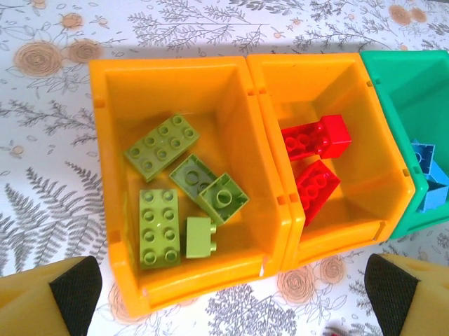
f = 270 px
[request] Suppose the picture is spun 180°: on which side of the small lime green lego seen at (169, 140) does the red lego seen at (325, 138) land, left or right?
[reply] left
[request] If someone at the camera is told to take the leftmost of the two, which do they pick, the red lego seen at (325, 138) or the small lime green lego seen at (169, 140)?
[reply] the small lime green lego
